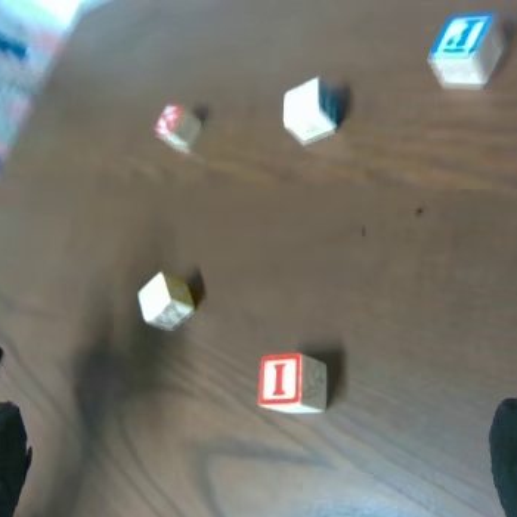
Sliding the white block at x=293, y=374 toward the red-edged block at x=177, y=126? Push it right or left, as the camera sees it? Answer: left
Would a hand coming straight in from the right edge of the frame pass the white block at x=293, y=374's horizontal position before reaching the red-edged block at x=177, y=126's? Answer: yes
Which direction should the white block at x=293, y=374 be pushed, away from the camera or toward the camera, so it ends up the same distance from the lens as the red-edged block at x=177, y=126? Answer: away from the camera
